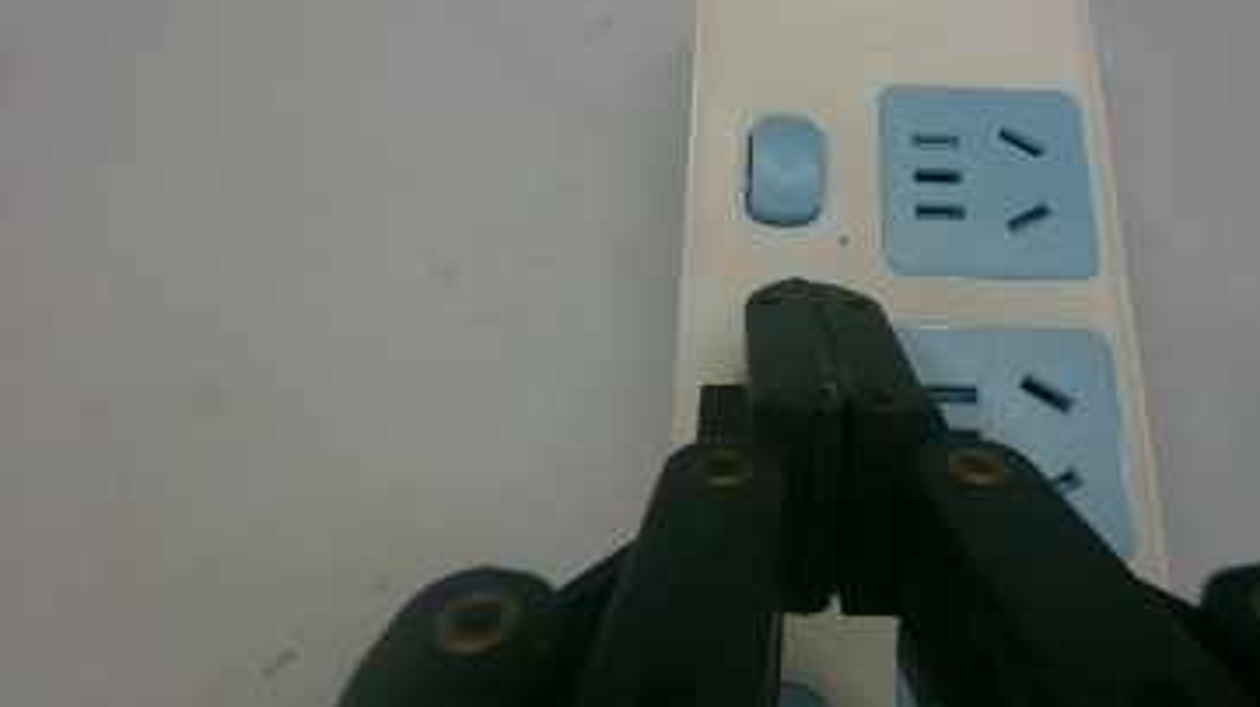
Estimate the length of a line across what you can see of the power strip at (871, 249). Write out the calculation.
Actual size: about 6.8 cm
Edge pixels: (688, 239), (1121, 264)
Size in pixels = sqrt((1121 - 688)^2 + (264 - 239)^2) = 434 px
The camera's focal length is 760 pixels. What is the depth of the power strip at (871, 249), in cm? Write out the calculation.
Depth = focal length * actual size / size in pixels = 760 * 6.8 / 434 = 11.9 cm
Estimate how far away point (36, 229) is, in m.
0.147
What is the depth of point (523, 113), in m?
0.158
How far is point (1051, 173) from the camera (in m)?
0.123
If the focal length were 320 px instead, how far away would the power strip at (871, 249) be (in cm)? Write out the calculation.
Depth = focal length * actual size / size in pixels = 320 * 6.8 / 434 = 5.0 cm
